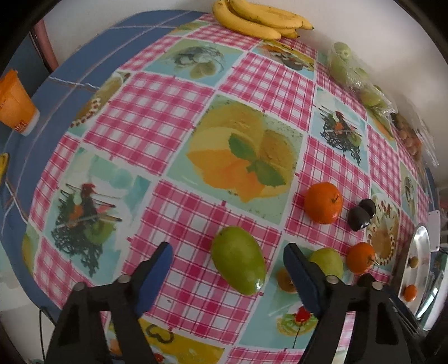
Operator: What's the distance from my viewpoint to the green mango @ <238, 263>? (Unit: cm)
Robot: 10.9 centimetres.
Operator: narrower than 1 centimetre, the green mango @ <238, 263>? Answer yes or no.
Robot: No.
